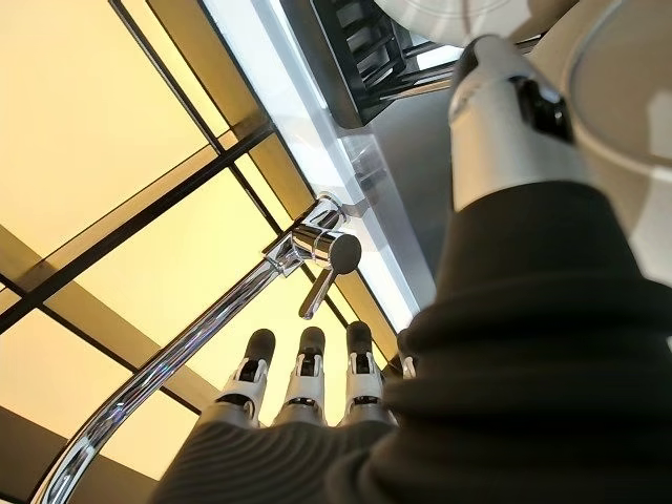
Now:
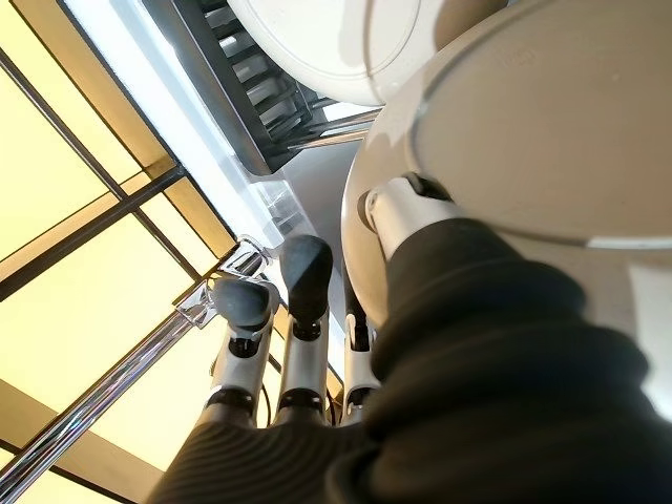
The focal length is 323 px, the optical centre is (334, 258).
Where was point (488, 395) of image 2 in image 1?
on the gripper
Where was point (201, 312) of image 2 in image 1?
[286, 262]
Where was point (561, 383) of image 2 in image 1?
on the gripper
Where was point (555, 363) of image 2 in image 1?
on the gripper
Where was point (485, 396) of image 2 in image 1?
on the gripper
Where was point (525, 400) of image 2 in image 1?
on the gripper
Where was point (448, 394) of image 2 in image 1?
on the gripper
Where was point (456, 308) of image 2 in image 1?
on the gripper
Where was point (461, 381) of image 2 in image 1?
on the gripper
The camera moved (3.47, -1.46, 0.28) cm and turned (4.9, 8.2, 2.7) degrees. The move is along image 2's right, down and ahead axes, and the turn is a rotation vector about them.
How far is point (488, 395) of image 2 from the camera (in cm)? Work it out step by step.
Match in image 1: it moves with the camera, so can't triangulate
Depth ~ 4.7 cm
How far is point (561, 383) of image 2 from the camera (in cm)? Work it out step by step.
Match in image 1: it moves with the camera, so can't triangulate
Depth ~ 4.5 cm
